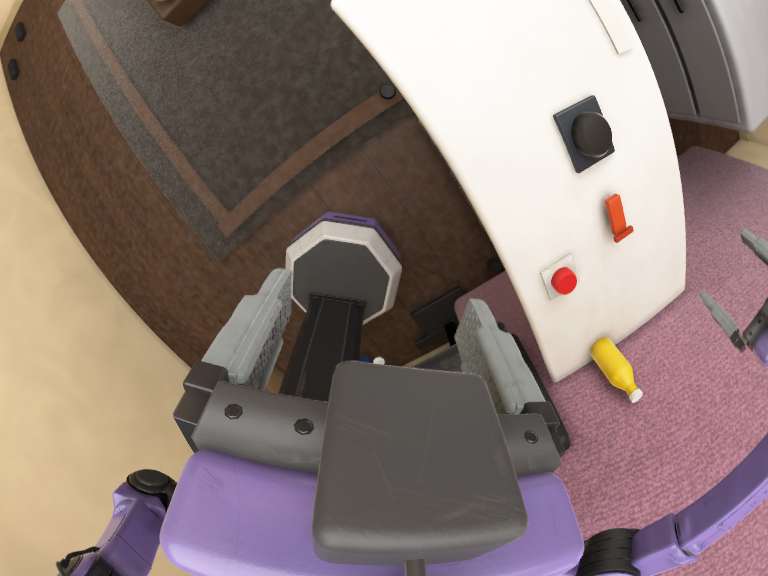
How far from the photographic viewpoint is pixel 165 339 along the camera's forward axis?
168.2 centimetres

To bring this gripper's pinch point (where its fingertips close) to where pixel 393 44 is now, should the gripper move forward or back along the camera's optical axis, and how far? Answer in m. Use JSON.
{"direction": "forward", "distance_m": 0.216}

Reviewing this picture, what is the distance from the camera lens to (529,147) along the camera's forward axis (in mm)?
459

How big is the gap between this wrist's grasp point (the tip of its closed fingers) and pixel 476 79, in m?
0.472

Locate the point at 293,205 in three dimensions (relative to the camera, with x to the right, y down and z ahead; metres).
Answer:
(-0.416, -0.380, 1.274)

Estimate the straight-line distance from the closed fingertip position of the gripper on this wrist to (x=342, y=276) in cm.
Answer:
103.6

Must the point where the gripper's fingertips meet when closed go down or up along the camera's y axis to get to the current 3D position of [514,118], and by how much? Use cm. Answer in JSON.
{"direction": "up", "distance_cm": 31.6}

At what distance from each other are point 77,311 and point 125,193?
2.710 feet

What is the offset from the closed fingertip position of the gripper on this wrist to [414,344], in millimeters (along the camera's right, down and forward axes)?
(180, 319, 1524)

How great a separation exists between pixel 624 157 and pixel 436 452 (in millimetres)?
732

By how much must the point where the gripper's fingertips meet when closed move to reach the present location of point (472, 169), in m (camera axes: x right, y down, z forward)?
(0.163, -0.224, 0.327)

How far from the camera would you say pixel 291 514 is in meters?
0.042

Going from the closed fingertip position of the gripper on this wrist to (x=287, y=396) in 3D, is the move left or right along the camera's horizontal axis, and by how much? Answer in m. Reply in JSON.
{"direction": "left", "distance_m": 0.022}

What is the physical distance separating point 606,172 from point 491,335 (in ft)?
2.004

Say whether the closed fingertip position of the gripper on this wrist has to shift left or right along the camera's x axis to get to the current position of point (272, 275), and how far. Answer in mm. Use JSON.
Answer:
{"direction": "left", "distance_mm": 52}

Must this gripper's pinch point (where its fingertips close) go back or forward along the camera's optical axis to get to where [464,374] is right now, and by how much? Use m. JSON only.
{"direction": "back", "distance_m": 0.101}

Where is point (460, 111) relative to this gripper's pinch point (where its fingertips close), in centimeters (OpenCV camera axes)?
(13.5, -31.5, 27.5)

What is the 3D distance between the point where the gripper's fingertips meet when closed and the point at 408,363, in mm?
1665

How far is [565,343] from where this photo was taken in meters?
0.697

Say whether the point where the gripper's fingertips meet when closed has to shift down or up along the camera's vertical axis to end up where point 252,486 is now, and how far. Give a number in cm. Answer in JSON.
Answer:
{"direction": "down", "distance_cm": 3.0}
